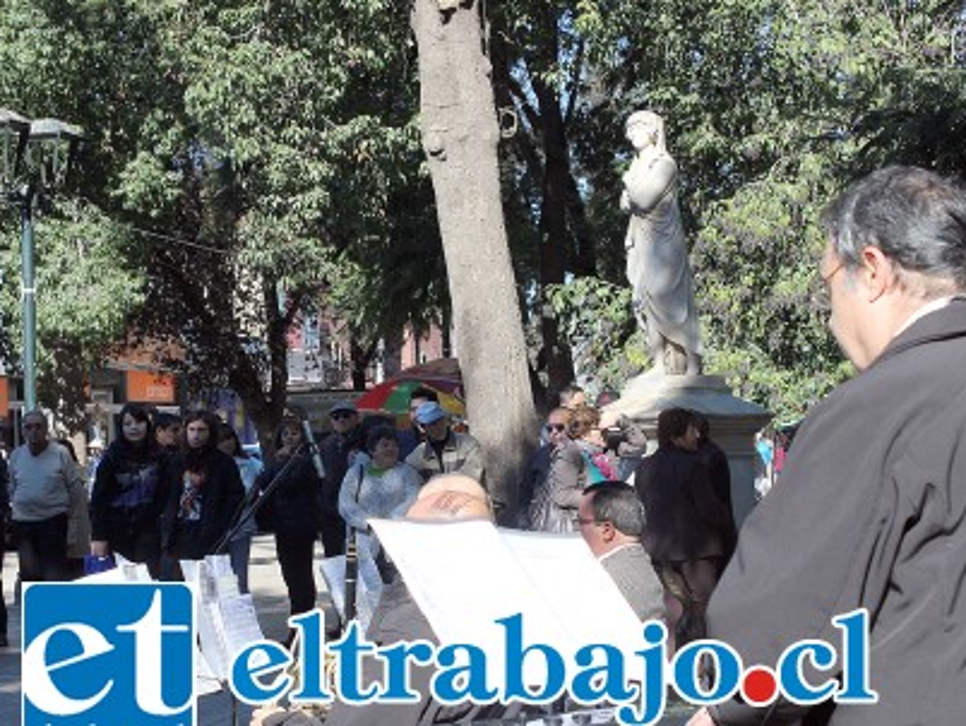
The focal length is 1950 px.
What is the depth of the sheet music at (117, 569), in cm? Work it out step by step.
Edges: (77, 580), (153, 579)
Physical size ~ 25.7 cm
Size in the image = sqrt((153 - 77)**2 + (580 - 579)**2) = 76 px
Depth = focal length * physical size / size in the image = 1950 * 25.7 / 76 = 659.4 cm
